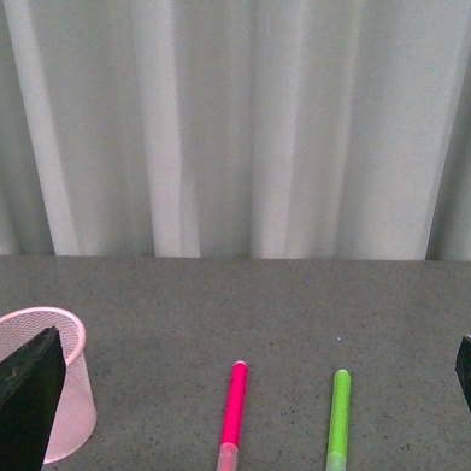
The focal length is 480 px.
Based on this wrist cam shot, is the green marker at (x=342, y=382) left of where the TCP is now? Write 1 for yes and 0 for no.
0

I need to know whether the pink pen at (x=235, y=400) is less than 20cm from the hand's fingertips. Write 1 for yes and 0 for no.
0

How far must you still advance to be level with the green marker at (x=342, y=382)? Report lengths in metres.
0.243

